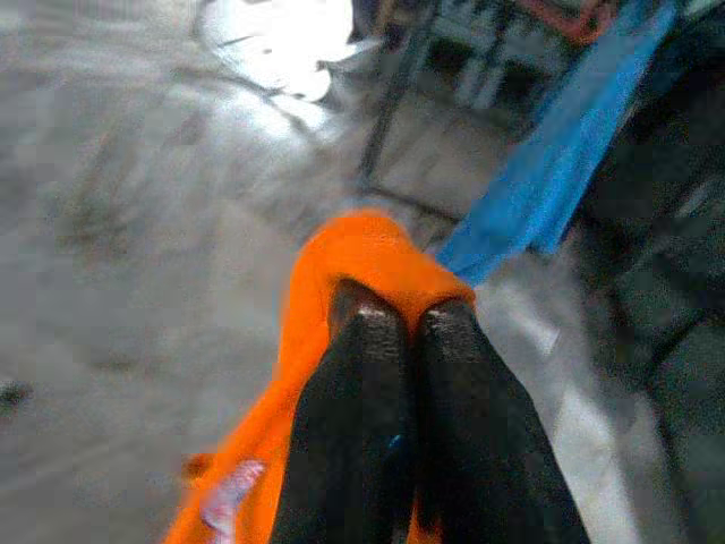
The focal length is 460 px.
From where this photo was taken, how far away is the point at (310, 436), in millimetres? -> 62 millimetres
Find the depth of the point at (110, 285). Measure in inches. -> 36.0 inches
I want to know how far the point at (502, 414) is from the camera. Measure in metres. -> 0.060 metres
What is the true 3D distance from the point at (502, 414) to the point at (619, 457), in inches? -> 45.8 inches
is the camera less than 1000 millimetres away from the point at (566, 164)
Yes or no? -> yes
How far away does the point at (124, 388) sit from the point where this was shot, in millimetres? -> 822 millimetres
